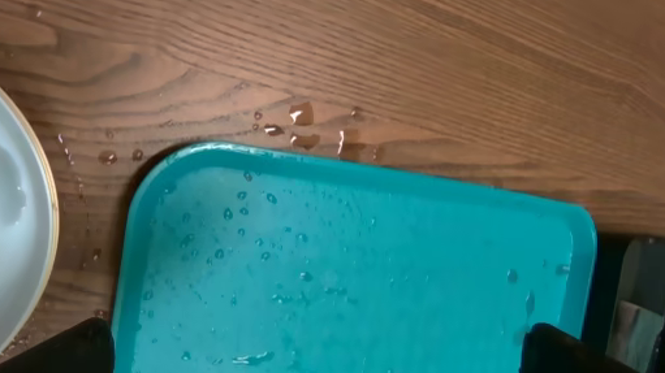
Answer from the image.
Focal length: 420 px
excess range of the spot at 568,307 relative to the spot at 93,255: 18.8 centimetres
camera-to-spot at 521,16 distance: 35.5 centimetres
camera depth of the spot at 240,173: 25.3 centimetres
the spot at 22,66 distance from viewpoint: 20.1 centimetres
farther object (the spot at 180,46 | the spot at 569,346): the spot at 180,46
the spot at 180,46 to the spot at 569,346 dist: 22.9 centimetres
